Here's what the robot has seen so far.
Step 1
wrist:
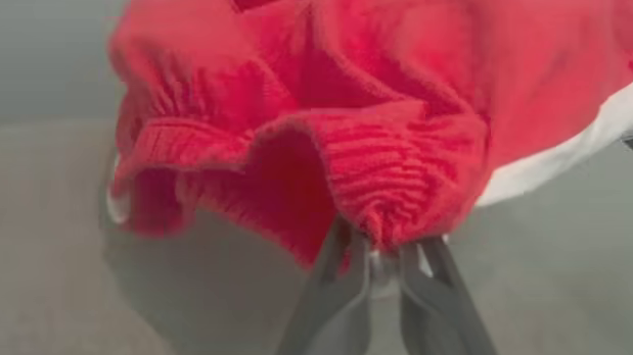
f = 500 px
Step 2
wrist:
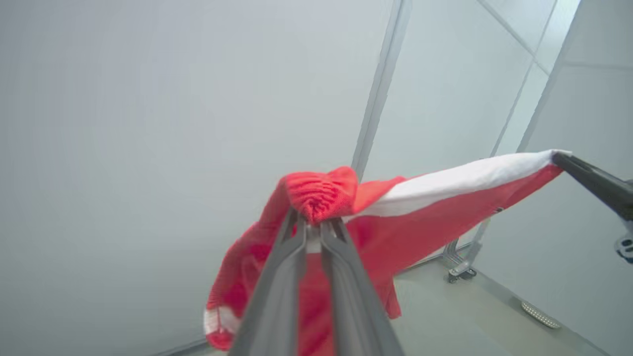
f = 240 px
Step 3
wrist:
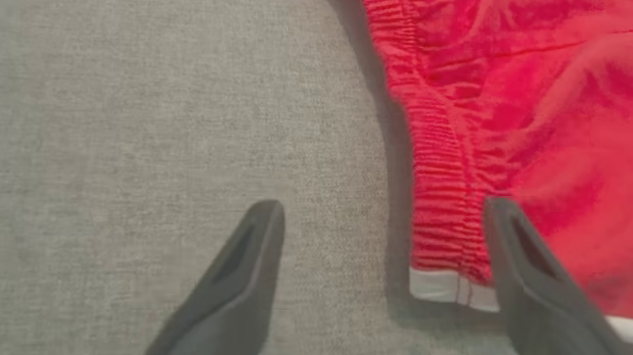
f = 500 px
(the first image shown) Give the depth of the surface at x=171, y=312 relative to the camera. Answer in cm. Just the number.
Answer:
27.8
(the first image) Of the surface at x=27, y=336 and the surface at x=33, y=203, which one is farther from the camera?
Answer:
surface at x=33, y=203
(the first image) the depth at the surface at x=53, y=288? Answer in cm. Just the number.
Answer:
27.0
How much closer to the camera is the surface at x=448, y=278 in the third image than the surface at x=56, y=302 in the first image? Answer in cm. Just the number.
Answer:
13.6
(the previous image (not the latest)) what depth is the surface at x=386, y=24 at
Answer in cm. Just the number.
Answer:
49.5
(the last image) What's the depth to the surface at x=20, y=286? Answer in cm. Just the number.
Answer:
13.6
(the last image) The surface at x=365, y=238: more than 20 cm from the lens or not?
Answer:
no
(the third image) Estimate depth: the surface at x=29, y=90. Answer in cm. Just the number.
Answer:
17.4
